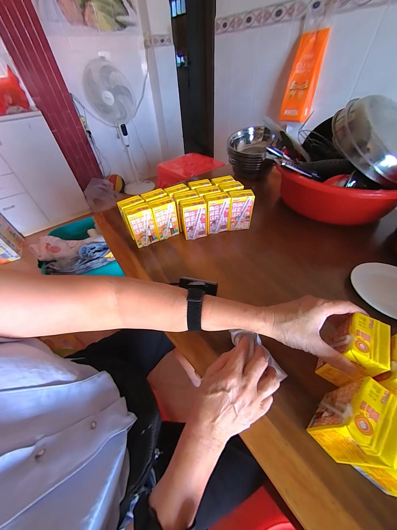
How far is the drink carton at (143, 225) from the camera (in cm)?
51.7
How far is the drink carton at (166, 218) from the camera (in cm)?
53.7
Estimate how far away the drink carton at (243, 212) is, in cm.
54.7
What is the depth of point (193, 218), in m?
0.51
